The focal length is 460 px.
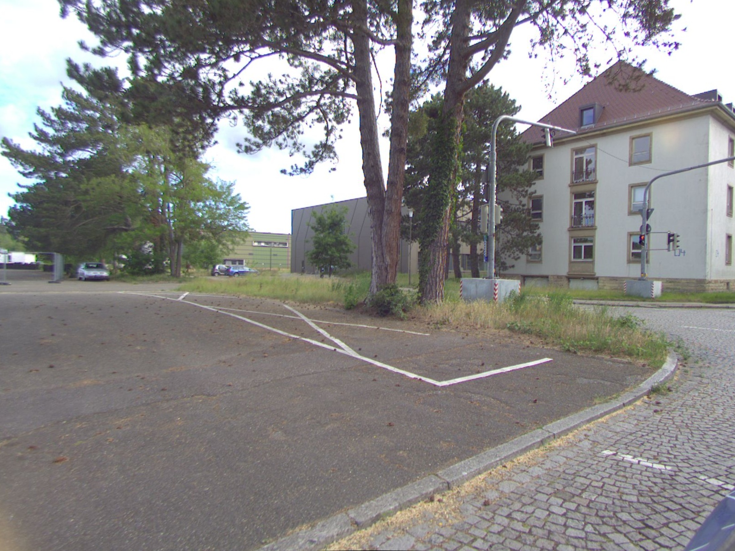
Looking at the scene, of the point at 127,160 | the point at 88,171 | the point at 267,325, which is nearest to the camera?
the point at 267,325

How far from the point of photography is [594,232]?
116ft

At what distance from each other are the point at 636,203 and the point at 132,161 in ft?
124

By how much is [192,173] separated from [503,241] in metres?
25.5

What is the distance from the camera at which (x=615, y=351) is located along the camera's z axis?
741 cm

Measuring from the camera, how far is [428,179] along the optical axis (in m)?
12.6

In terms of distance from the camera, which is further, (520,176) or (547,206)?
(547,206)

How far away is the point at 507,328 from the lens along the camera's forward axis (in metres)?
9.37

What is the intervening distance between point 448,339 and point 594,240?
3177 cm

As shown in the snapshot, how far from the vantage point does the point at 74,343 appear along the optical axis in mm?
7216

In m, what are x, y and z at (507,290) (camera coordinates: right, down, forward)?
(4.47, 0.45, 14.49)

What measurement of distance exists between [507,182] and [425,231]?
23351 millimetres

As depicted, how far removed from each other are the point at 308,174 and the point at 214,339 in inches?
412

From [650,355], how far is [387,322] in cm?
518

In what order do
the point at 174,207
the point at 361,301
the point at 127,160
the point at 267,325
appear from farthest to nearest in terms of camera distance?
the point at 174,207, the point at 127,160, the point at 361,301, the point at 267,325

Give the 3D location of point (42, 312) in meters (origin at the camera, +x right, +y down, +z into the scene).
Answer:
(-7.23, 0.79, 10.27)

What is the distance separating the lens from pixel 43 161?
38095 mm

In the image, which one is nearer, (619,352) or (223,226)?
(619,352)

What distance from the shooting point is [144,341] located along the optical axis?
24.7 ft

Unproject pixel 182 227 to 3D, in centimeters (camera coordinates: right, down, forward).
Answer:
(-1559, -385, 3858)

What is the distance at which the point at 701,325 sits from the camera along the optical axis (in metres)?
12.5

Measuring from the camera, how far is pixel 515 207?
125 ft

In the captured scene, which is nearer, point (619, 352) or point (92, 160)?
point (619, 352)
